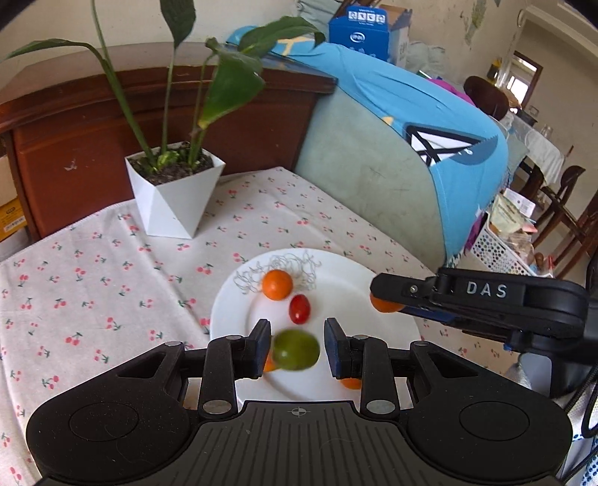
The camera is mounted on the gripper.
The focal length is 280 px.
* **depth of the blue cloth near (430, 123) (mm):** 330
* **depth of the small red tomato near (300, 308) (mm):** 248
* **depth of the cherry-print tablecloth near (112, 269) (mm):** 240
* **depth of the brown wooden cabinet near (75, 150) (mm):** 204
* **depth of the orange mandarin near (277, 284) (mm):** 254
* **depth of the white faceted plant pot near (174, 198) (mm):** 247
